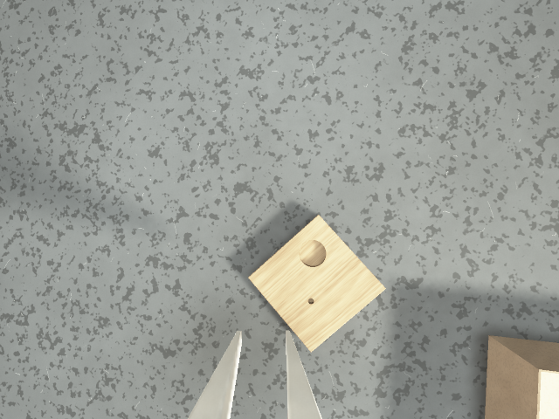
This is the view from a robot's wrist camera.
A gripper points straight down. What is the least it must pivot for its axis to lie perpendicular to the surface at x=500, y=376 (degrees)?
90
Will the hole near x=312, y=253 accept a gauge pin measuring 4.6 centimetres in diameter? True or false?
False
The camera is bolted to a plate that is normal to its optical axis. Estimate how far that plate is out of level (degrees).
8
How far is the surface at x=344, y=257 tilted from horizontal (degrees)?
0
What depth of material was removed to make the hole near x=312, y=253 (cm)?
0.7
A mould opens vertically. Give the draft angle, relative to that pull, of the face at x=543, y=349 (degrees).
0
